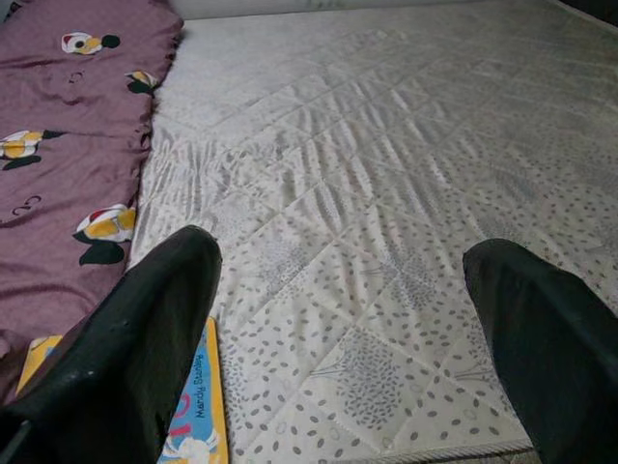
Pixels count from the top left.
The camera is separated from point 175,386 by 0.078 metres.
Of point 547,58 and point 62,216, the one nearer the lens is point 62,216.
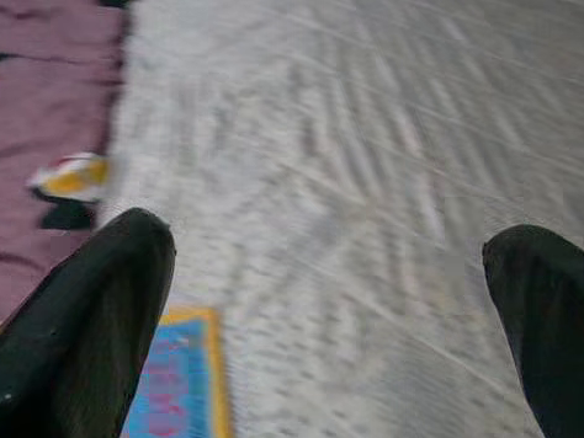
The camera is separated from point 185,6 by 0.847 metres.
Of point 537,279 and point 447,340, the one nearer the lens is point 537,279.
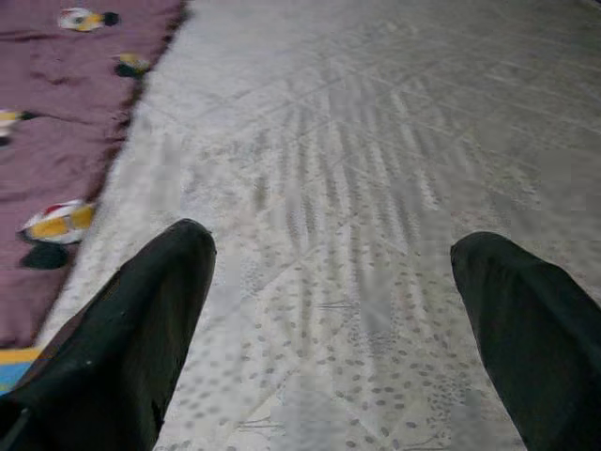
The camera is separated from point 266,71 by 0.829 metres.
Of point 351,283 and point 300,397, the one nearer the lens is point 300,397.
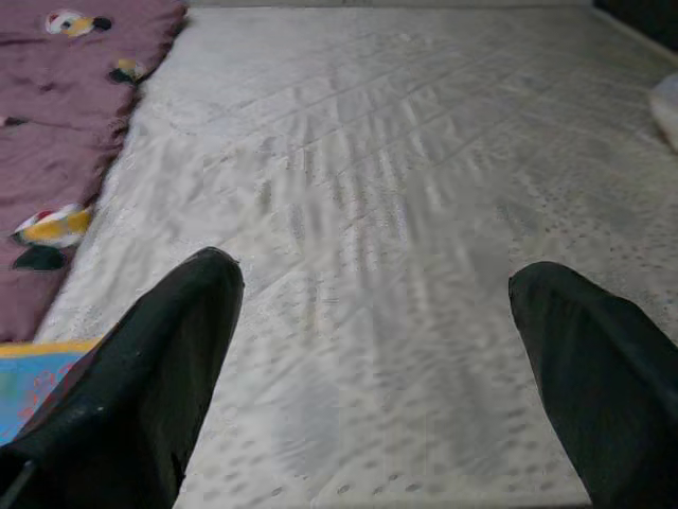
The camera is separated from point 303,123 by 0.767 metres.
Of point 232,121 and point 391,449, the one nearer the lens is point 391,449.
